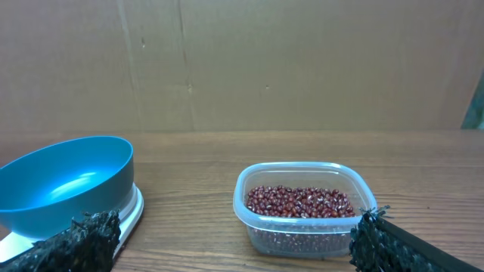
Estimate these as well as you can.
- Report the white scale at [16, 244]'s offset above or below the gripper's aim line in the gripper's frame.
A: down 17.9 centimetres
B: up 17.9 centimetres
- A
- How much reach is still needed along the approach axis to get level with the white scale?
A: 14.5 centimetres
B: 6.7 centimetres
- A
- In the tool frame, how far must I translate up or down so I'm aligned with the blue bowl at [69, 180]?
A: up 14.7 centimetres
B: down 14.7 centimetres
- B
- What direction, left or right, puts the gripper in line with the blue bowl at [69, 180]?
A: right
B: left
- B
